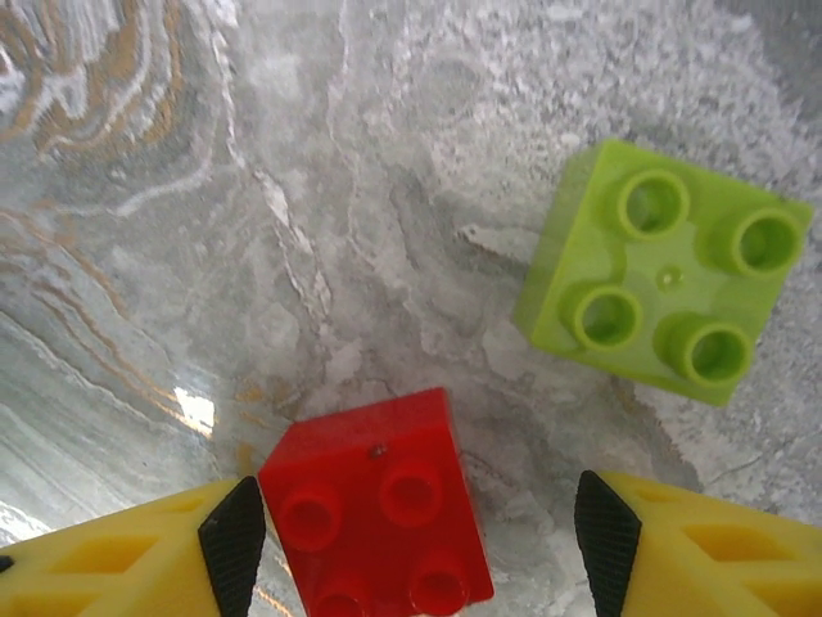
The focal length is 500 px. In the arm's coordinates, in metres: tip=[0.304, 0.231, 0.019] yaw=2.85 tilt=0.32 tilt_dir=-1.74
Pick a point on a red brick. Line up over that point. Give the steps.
Red brick: pixel (360, 463)
Where the gripper would land: (418, 499)
Error right in the picture ≈ -0.009 m
Error up in the picture ≈ 0.013 m
Picture right, in the arm's axes = (cos(yaw), sin(yaw)) = (cos(2.85), sin(2.85)) = (-0.958, 0.287)
Picture up, in the arm's axes = (-sin(yaw), cos(yaw)) = (-0.287, -0.958)
Move = error right × picture right + error up × picture up = -0.009 × (-0.958, 0.287) + 0.013 × (-0.287, -0.958) = (0.005, -0.015) m
New position = tip + move = (0.304, 0.231) + (0.005, -0.015) = (0.309, 0.216) m
Length of the move = √(0.005² + (-0.015)²) = 0.016 m
Lined up before moving (within 0.02 m)? 0.016 < 0.02, so yes
